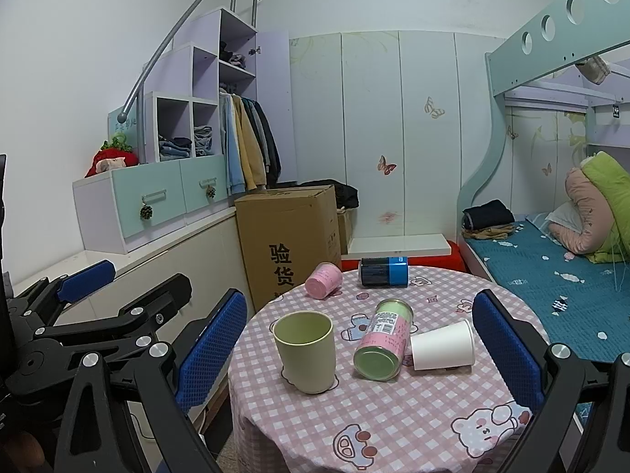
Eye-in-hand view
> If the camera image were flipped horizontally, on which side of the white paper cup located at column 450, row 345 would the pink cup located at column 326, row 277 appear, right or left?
Right.
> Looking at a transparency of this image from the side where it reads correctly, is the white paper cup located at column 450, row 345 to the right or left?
Right.
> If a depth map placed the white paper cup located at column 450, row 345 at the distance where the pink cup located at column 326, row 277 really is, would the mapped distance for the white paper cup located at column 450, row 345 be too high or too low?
Too high.
